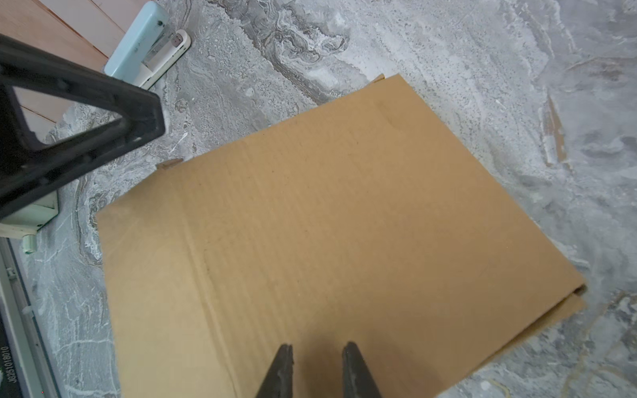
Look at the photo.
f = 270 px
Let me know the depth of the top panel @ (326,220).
about 0.126 metres
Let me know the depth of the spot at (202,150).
about 0.288 metres
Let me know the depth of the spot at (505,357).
about 0.158 metres
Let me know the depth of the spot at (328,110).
about 0.158 metres
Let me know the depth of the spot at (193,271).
about 0.119 metres
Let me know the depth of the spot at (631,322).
about 0.145 metres
